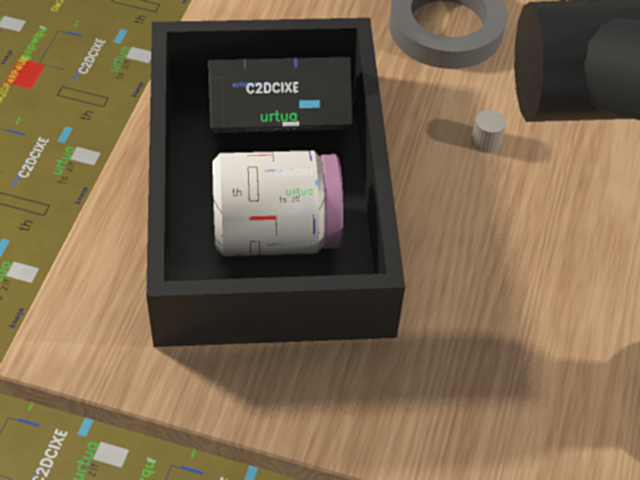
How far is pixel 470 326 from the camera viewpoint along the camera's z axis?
1.02m

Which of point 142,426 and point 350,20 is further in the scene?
point 350,20

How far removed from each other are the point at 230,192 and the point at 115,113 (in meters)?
1.46

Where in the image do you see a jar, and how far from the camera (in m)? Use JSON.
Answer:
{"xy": [277, 203], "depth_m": 0.988}

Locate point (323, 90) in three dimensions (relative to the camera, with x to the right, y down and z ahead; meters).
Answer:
(0.003, -0.130, 1.060)

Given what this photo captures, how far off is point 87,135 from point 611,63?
64.62 inches

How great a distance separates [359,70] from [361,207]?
12.7cm

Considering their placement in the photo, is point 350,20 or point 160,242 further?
point 350,20

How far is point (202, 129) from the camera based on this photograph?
1134 millimetres

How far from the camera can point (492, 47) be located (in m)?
1.20

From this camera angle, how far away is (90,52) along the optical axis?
97.97 inches

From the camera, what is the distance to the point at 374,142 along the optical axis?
1.04 metres

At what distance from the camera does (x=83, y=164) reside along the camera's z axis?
2314mm

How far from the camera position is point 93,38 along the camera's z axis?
98.91 inches

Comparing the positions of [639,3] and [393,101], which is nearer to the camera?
[639,3]

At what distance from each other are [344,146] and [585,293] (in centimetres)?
25.7

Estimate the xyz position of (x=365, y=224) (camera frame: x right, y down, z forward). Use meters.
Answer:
(0.040, -0.014, 1.075)

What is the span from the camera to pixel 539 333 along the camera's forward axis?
1019 mm
